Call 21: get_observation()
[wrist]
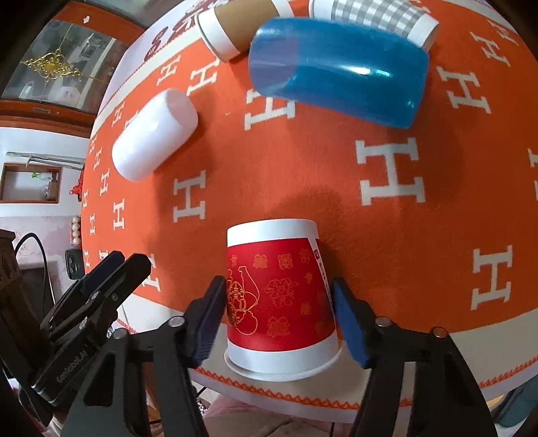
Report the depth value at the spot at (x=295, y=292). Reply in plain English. Judging by eye, the spot at (x=295, y=292) is 93 mm from the camera.
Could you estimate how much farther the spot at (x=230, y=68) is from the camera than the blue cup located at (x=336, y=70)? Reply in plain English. The camera's distance to the spot at (x=230, y=68) is greater than its distance to the blue cup located at (x=336, y=70) by 84 mm.
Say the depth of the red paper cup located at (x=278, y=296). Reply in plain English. The range from the camera to the red paper cup located at (x=278, y=296) is 92 mm.
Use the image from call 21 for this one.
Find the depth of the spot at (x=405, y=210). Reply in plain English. The spot at (x=405, y=210) is at a depth of 116 mm.
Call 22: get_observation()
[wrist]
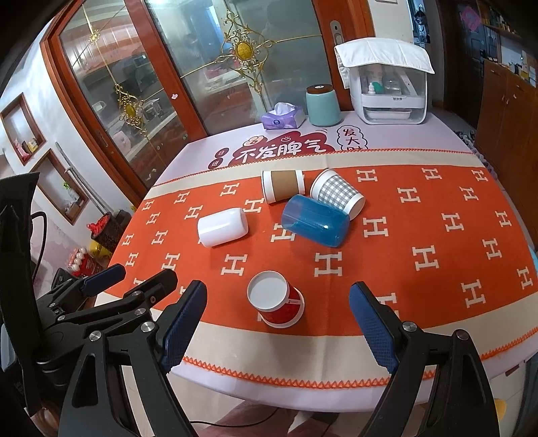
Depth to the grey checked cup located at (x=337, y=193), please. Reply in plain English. The depth at the grey checked cup located at (x=337, y=193) is 352 mm.
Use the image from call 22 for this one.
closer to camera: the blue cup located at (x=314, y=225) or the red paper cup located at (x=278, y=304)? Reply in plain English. Comparing the blue cup located at (x=314, y=225) and the red paper cup located at (x=278, y=304), the smaller distance from the camera belongs to the red paper cup.
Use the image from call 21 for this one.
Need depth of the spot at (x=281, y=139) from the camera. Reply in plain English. The distance between the lens and the spot at (x=281, y=139) is 148 mm.
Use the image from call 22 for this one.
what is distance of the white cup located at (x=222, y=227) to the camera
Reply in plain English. The distance from the camera to the white cup located at (x=222, y=227) is 390 mm.
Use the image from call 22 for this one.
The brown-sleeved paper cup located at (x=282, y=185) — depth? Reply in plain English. In camera coordinates, the brown-sleeved paper cup located at (x=282, y=185) has a depth of 416 mm.
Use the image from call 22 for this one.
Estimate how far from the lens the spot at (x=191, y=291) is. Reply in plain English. Seen from the camera, the spot at (x=191, y=291) lies at a depth of 101 mm.
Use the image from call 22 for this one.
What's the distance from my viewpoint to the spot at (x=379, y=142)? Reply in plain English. Measured from the camera, the spot at (x=379, y=142) is 512 mm away.
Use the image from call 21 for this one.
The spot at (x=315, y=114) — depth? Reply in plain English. Measured from the camera, the spot at (x=315, y=114) is 137 mm away.
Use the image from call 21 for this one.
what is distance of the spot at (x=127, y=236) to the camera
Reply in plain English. The depth at the spot at (x=127, y=236) is 242 mm.
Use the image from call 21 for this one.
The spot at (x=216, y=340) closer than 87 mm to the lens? no
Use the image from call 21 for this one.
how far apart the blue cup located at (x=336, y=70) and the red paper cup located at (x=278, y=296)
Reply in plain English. The distance from the blue cup located at (x=336, y=70) to the red paper cup located at (x=278, y=296) is 121 mm.
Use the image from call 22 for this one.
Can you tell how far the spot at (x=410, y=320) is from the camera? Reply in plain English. The distance between the camera and the spot at (x=410, y=320) comes out to 239 mm.
